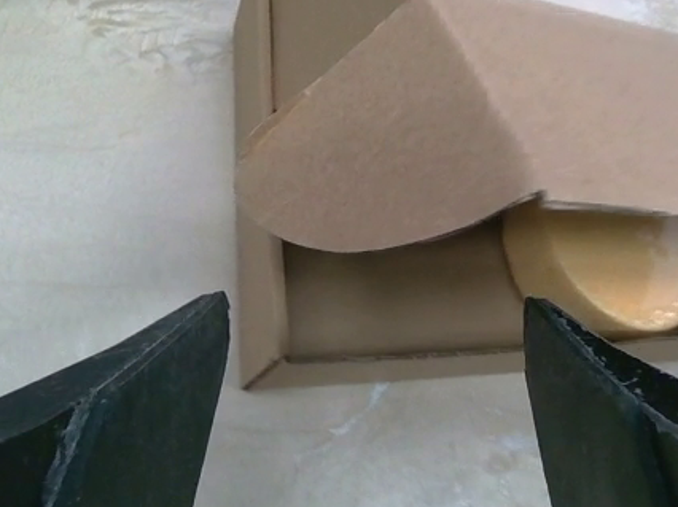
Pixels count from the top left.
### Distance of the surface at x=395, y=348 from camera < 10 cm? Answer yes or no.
no

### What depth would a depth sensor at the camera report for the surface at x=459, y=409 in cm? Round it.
~28 cm

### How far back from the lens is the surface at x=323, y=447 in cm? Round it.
~26 cm

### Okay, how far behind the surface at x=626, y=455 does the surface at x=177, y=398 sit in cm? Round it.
~4 cm

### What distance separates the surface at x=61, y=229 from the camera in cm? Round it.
~26 cm

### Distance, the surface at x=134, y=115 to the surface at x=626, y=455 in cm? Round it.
~26 cm

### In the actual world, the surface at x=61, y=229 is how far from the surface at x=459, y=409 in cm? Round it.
~19 cm

